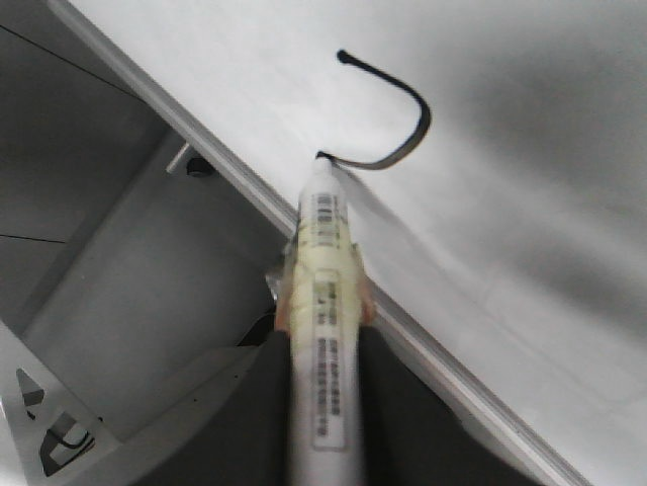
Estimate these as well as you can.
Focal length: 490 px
How far is the surface at column 115, row 214 away from the surface at column 396, row 367? No need to be exact. -> The distance of the surface at column 115, row 214 from the surface at column 396, row 367 is about 1446 millimetres.
Is the surface at column 430, row 407 more remote from the camera than the surface at column 473, row 125? Return a boolean. -> false
I need to know: is the surface at column 115, row 214 over 3000 millimetres from the camera? Return a boolean. -> false
Depth estimate for the surface at column 396, row 367, please. No need to be exact. -> In camera coordinates, the surface at column 396, row 367 has a depth of 95 millimetres.
how far away is the surface at column 435, row 158 from the camera in this shot
No need to be exact. -> Looking through the camera, the surface at column 435, row 158 is about 126 millimetres away.
